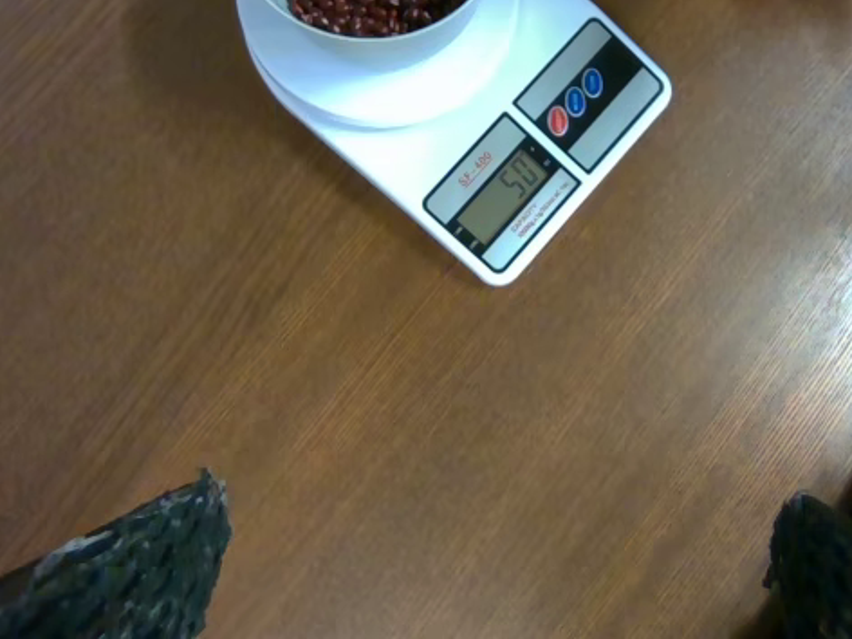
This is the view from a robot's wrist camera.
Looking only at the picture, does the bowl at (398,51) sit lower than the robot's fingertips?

no

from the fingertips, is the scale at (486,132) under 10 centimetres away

no

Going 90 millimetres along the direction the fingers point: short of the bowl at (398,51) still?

yes

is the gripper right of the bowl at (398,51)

yes

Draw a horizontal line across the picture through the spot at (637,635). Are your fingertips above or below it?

above

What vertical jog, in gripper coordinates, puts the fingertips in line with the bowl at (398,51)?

up 6.3 centimetres

